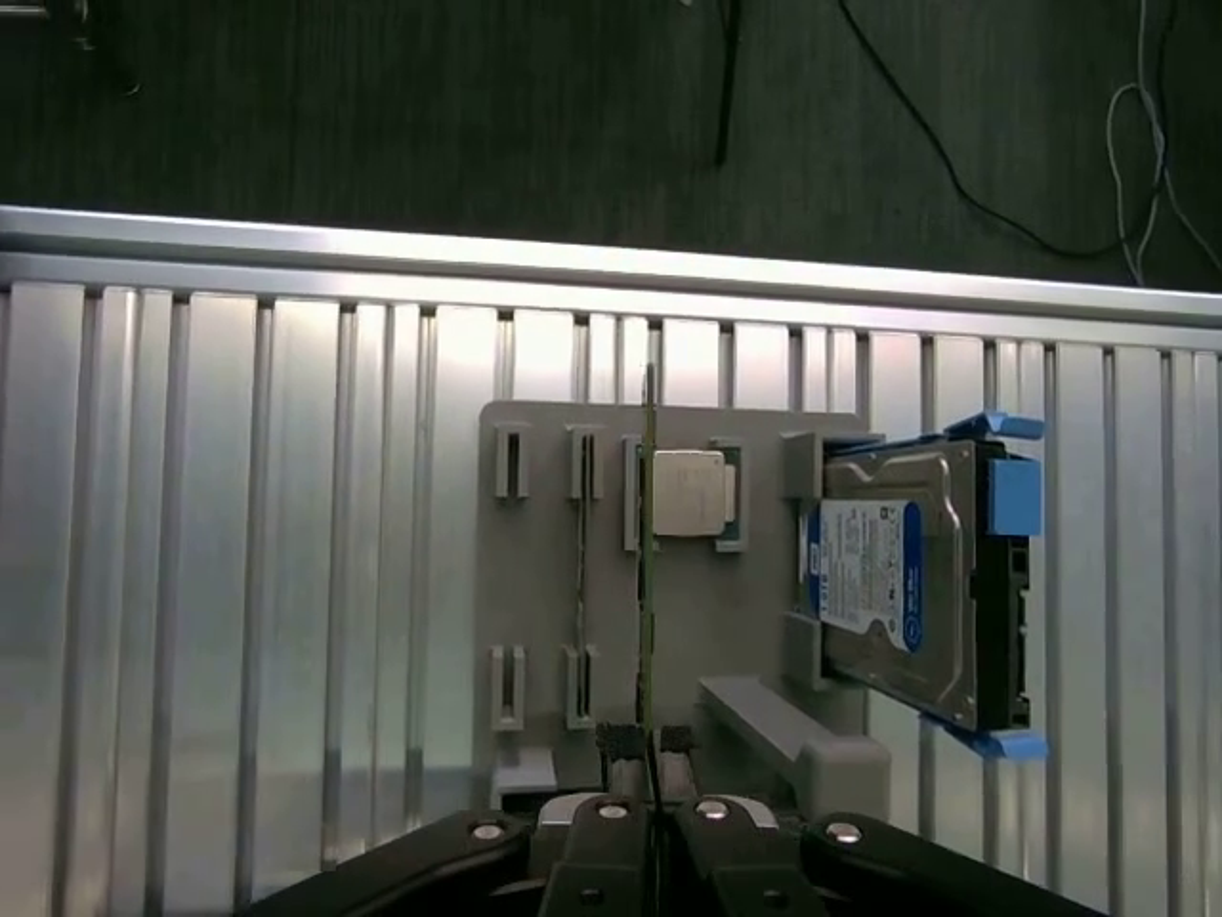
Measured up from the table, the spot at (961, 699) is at 149 mm.
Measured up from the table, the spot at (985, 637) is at 155 mm.
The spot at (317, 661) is 0 mm above the table.
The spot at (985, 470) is 156 mm above the table.
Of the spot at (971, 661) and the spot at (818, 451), the spot at (971, 661) is higher.
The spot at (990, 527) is 159 mm above the table.
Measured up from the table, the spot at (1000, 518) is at 161 mm.
